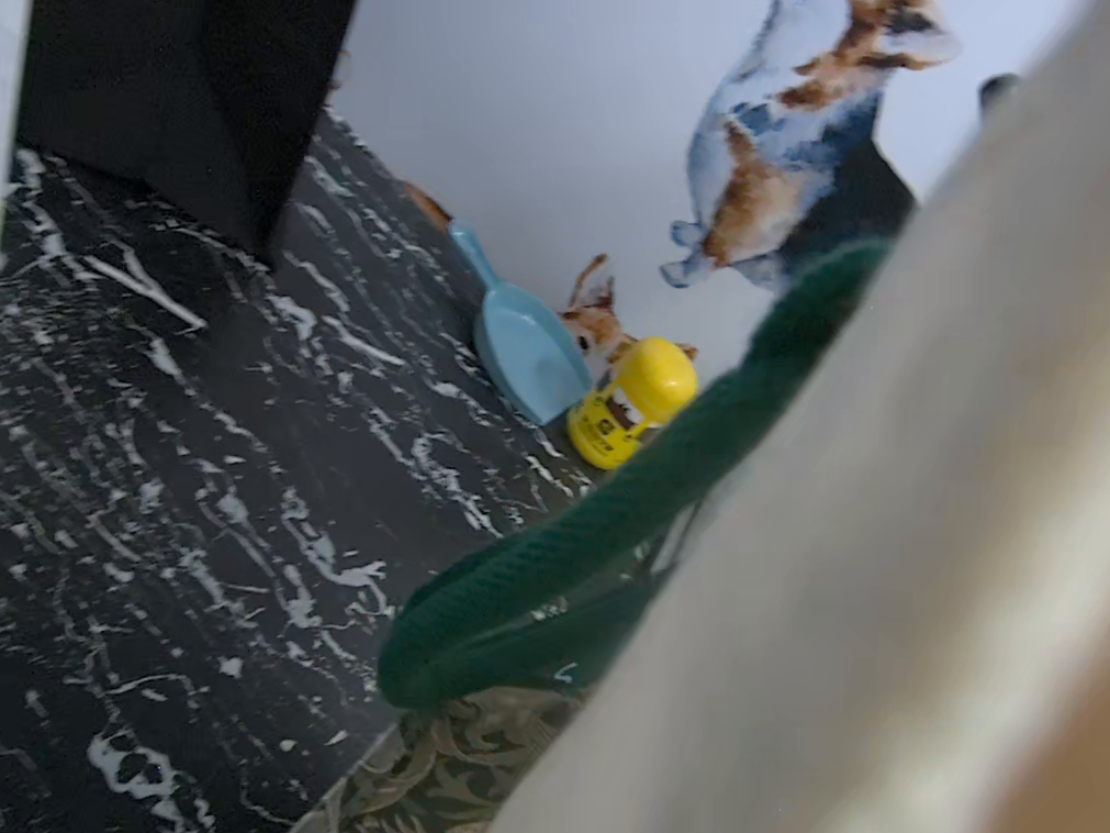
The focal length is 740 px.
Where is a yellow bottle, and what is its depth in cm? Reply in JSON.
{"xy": [648, 385], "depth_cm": 65.1}
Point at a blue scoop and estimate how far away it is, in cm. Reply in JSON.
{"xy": [523, 339], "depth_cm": 72.9}
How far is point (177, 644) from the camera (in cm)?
39.5
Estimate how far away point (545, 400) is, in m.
0.708
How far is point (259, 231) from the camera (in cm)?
56.8
